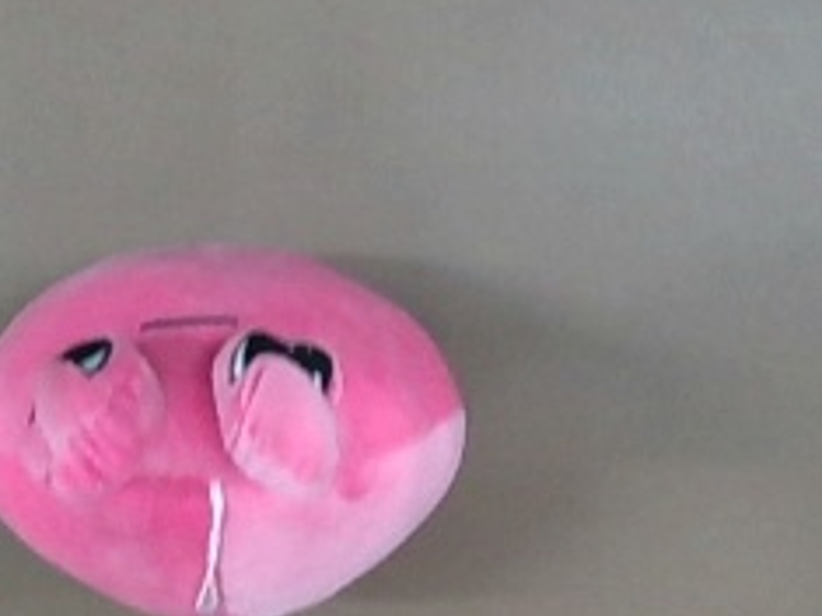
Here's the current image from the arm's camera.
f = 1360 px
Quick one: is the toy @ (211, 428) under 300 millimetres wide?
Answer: Yes.
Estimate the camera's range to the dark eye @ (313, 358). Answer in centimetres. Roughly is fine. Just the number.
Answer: 45
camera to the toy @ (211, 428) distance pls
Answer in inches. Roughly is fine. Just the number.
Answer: 18
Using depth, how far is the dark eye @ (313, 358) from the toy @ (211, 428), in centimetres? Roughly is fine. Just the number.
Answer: 4
